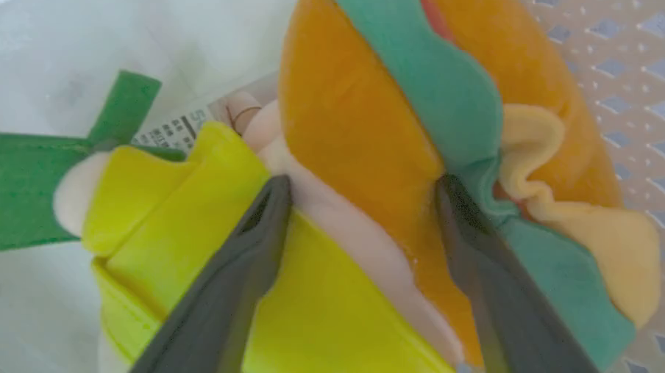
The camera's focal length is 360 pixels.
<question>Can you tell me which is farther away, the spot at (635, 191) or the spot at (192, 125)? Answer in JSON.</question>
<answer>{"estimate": "spot at (192, 125)"}</answer>
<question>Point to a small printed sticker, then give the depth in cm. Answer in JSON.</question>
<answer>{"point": [179, 125], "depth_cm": 14.2}</answer>
